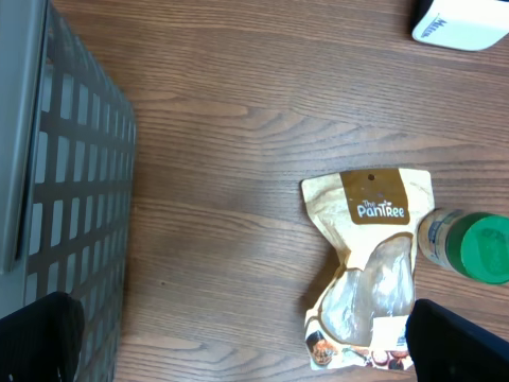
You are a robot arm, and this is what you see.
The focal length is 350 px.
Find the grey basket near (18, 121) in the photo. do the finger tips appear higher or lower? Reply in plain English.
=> The finger tips are lower in the photo.
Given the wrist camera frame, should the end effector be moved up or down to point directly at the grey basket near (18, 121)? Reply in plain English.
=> For the fingers to point right at the grey basket, the wrist-cam view says move up.
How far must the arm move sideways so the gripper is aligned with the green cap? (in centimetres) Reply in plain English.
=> To be in line with the green cap, the fingertips should slide 23.2 cm right.
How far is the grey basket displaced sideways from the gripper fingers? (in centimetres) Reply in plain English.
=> Relative to the jaws, the side-to-side position of the grey basket is 8.2 cm left.
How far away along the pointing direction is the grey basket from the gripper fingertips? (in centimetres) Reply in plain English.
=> The axial distance from the jaws to the grey basket is 5.4 cm.
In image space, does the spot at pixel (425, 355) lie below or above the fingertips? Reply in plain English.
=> In the picture, the spot at pixel (425, 355) is below the fingertips.
